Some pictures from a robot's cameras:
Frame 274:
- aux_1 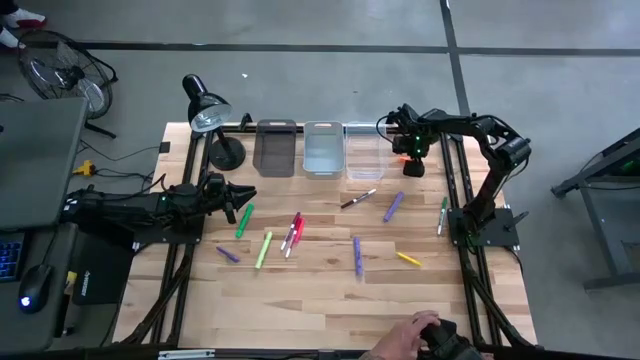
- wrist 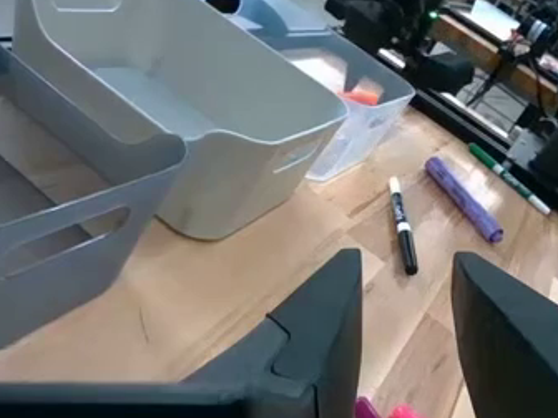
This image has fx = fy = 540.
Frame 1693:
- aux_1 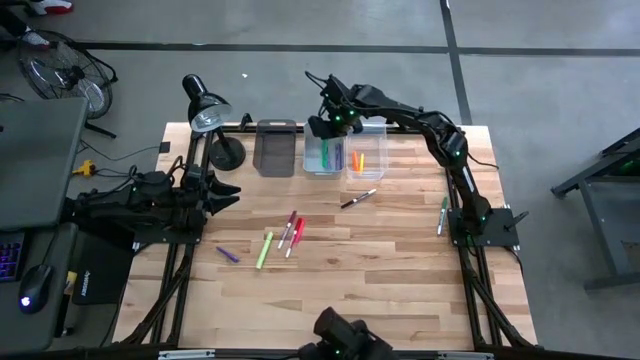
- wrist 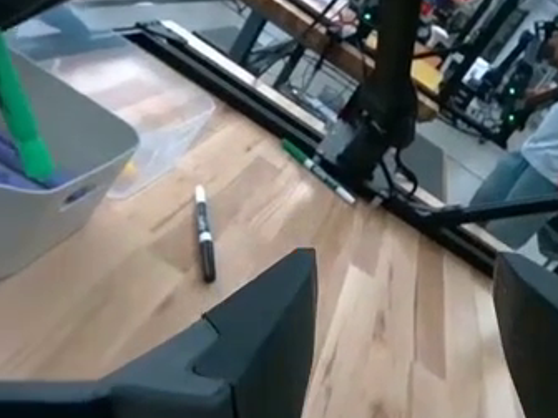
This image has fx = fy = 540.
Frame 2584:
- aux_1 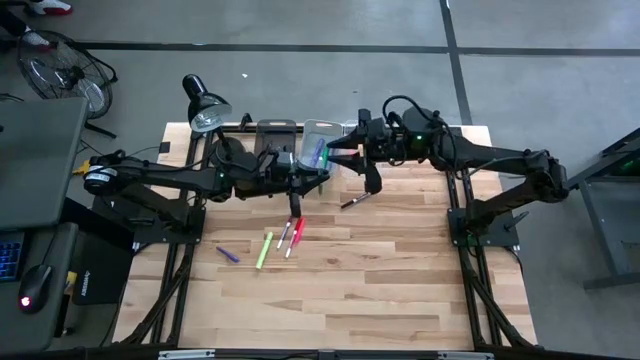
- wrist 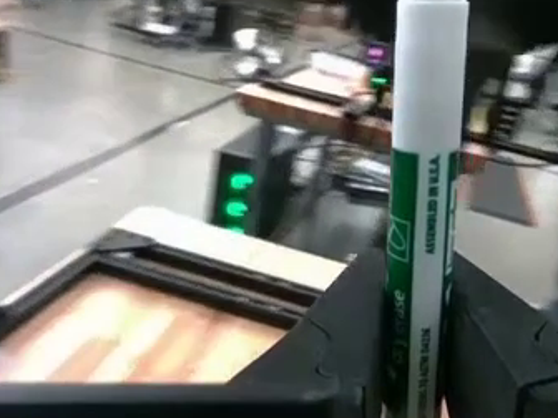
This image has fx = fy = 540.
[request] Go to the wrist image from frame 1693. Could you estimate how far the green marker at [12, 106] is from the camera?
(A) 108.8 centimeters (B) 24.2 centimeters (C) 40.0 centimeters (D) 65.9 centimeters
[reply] C
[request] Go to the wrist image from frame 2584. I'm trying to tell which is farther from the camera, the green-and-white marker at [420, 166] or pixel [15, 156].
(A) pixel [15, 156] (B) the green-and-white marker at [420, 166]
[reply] A
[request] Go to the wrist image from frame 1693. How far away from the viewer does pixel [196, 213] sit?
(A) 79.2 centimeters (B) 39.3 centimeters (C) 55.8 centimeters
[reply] C
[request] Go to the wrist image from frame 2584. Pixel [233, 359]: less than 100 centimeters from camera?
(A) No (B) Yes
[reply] B
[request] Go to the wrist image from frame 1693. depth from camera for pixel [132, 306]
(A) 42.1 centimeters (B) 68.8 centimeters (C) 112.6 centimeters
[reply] A
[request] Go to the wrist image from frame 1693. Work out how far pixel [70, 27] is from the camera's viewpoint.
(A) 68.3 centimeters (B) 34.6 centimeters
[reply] A
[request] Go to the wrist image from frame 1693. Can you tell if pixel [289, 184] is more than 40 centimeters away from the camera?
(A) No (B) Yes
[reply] B
